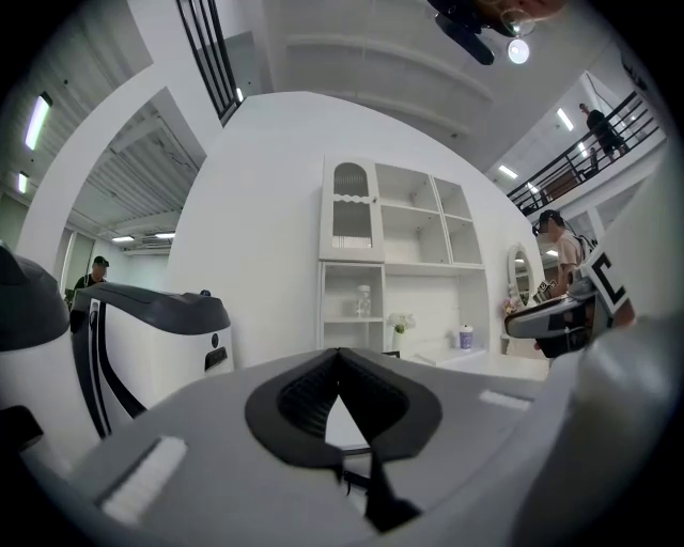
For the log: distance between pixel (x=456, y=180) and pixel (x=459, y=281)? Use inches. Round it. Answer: Somewhere around 44 in.
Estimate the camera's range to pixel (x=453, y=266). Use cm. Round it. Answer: Around 77 cm.
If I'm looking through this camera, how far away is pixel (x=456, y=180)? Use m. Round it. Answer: 1.30 m or so.
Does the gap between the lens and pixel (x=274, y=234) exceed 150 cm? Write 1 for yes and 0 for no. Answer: 0
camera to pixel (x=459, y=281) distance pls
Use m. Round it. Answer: Depth: 1.01 m.
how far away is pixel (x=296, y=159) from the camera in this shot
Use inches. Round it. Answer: It's 44 in away.
